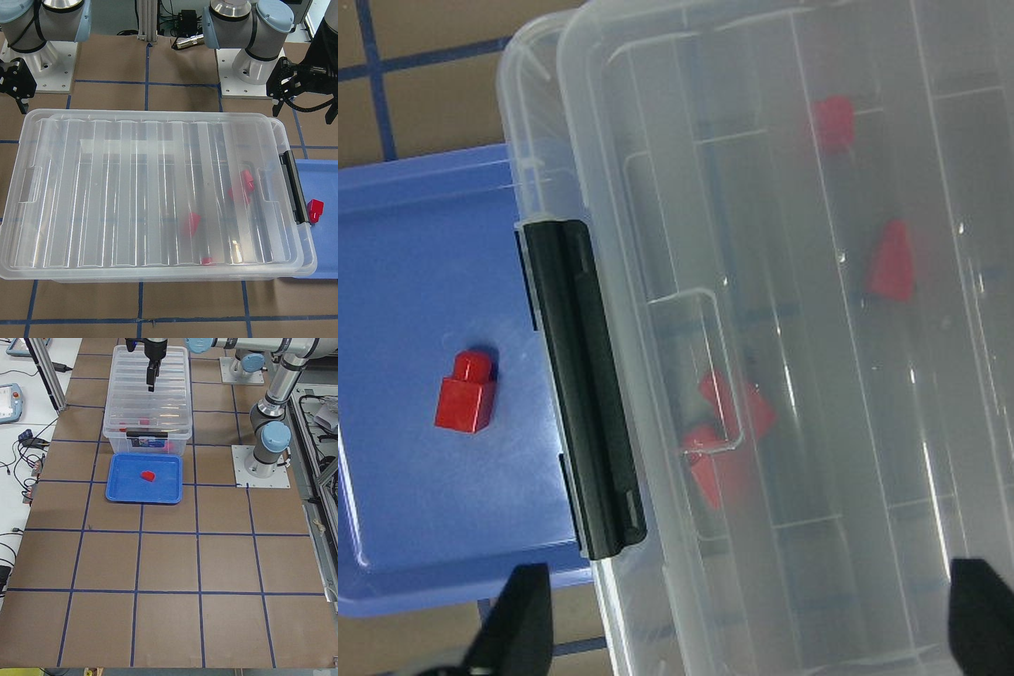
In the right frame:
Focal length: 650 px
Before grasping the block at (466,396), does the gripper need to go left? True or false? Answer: True.
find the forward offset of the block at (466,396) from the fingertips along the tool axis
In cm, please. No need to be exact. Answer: The forward distance from the fingertips along the approach axis to the block at (466,396) is 32 cm.
